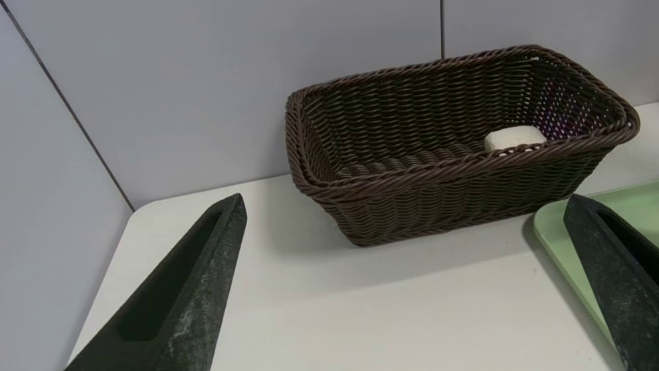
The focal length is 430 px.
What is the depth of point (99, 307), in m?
0.41
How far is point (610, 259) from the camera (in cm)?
9.6
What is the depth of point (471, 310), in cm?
34.7
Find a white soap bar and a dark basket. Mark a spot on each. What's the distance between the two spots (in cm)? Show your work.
White soap bar: at (501, 135), depth ≈ 46.1 cm
Dark basket: at (389, 127), depth ≈ 49.9 cm
Difference in the image plane ≈ 12.0 cm
Depth difference = 49.9 - 46.1 = 3.8 cm
Straight-line distance = sqrt(difference in the image plane^2 + depth difference^2) = sqrt(12.0^2 + 3.8^2) = 12.6 cm
